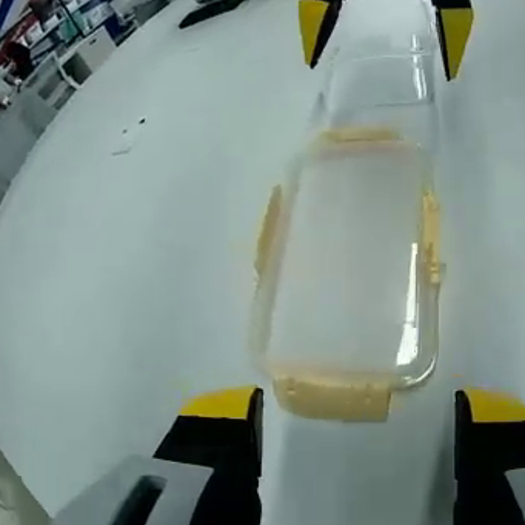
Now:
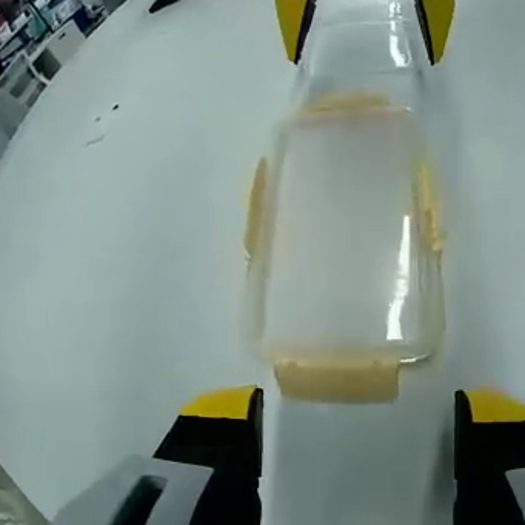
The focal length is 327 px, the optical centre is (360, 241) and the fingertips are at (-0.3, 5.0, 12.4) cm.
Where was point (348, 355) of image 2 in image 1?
[346, 376]
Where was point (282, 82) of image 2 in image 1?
[302, 104]
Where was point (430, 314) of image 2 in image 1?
[425, 343]
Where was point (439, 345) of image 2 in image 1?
[433, 371]
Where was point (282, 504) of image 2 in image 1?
[283, 512]
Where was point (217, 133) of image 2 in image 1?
[238, 156]
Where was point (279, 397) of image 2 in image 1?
[279, 411]
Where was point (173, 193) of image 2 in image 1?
[191, 210]
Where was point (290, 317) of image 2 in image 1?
[295, 338]
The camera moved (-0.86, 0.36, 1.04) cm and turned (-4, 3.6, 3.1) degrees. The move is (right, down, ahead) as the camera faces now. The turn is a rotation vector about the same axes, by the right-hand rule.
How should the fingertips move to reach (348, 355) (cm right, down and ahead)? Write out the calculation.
Same point in image 1: (346, 376)
Lens distortion: small
With the camera's turn undone = (346, 376) rotated by (4, -3.6, -3.1) degrees = (333, 352)
Parallax in x = 333 - 348 = -15 px
Pixels from centre = 333 - 360 = -27 px
Depth = (focal length × move right - pixels from centre × move ahead) / parallax = (327 × (-0.86) - (-27) × 1.04) / (-15) = (-281.22 - (-28.08)) / (-15) = -253.14 / (-15) = 16.9 cm
Right of the camera ≈ -0.6 cm
Down from the camera ≈ 6.1 cm
From the fingertips = (right, down, depth) - fingertips = (-0.6, 6.1, 16.9) - (-0.3, 5.0, 12.4) = (-0.3, 1.1, 4.5) cm
Between the fingers? no
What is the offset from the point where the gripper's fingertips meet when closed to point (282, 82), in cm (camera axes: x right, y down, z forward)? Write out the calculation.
Same point in image 1: (302, 104)
Lens distortion: too large to triangulate
Depth ≈ 26.4 cm
Right of the camera ≈ -7.0 cm
Down from the camera ≈ -14.4 cm
From the fingertips = (right, down, depth) - fingertips = (-7.0, -14.4, 26.4) - (-0.3, 5.0, 12.4) = (-6.7, -19.4, 14.0) cm
Between the fingers? no
